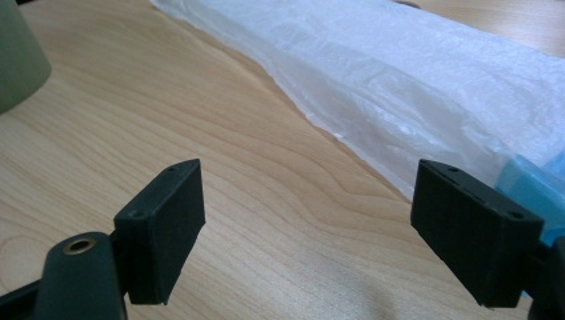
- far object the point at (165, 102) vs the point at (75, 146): the point at (165, 102)
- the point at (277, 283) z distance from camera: 132 mm
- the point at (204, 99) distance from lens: 240 mm
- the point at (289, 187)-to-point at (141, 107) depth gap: 68 mm
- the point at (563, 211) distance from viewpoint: 110 mm
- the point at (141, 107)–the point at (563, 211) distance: 265 mm
